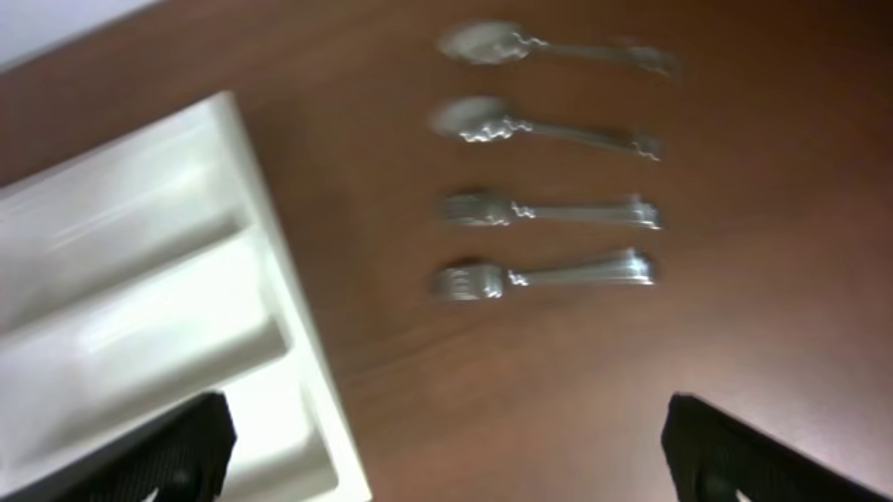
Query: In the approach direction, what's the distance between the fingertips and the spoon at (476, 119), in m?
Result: 0.338
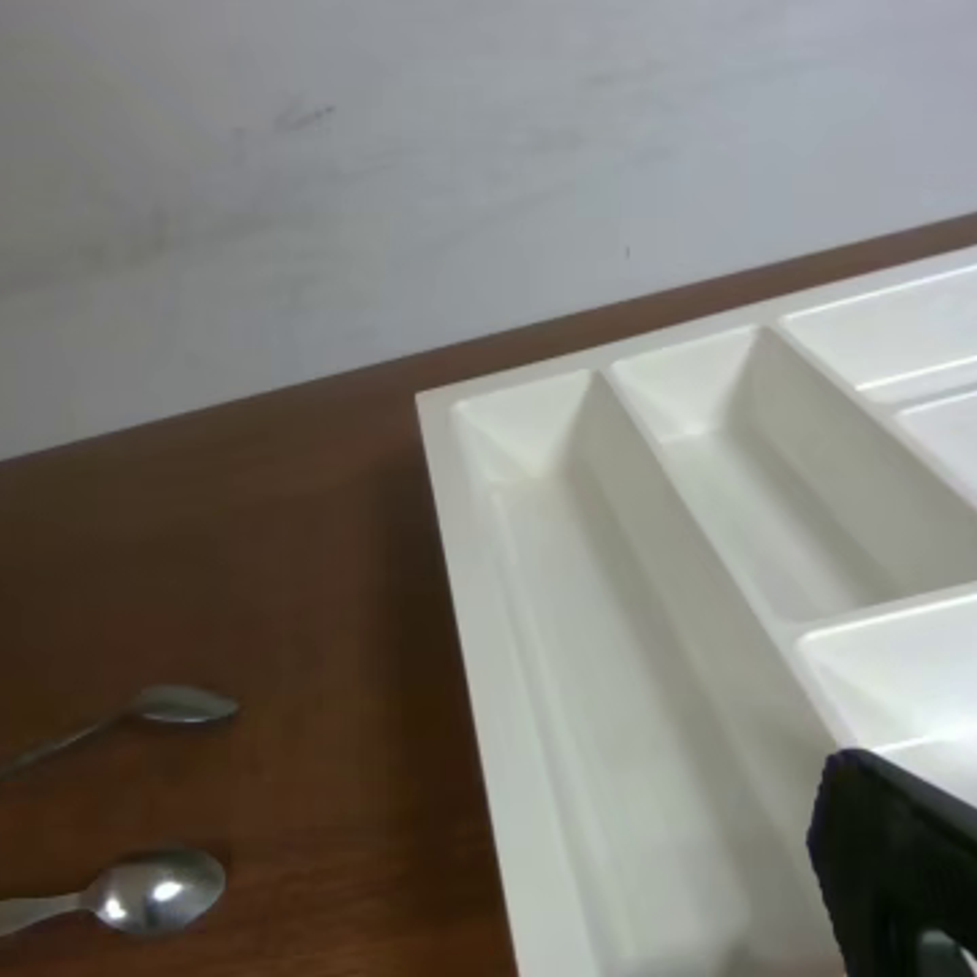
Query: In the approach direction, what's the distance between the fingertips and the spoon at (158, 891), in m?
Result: 0.125
